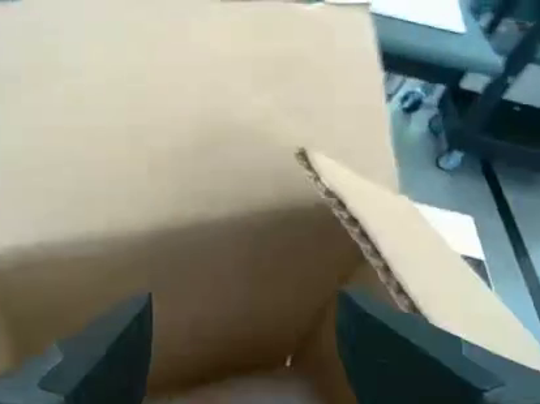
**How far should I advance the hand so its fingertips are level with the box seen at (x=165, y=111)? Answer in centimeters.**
About 10.7 centimeters.

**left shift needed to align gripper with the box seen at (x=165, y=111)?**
Yep.

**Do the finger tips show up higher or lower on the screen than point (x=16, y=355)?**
Higher.

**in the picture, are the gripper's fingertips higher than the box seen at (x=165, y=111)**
Nope.

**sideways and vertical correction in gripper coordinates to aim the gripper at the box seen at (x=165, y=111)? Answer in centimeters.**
Left by 3.1 centimeters and up by 4.1 centimeters.

